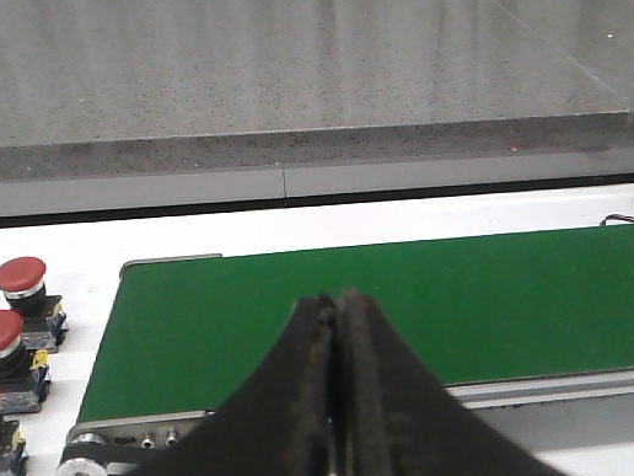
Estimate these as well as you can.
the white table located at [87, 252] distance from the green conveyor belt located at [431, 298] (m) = 0.361
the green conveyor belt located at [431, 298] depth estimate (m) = 0.437
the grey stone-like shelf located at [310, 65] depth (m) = 0.779
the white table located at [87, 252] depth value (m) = 0.616
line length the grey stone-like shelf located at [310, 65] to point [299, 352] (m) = 0.727
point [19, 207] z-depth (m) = 0.656
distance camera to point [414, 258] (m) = 0.477
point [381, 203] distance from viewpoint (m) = 0.670
